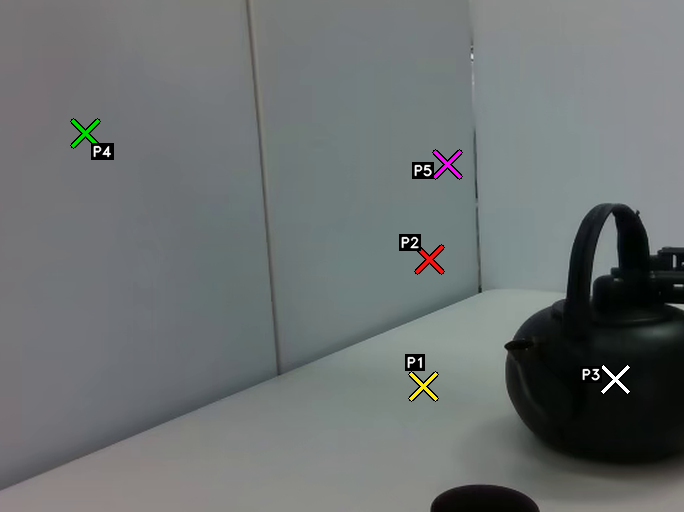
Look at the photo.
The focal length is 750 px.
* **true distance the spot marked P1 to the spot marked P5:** 0.365 m.
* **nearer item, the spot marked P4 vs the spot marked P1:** The spot marked P4.
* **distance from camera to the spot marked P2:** 0.890 m.
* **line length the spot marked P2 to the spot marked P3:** 0.463 m.
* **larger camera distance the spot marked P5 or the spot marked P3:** The spot marked P5.
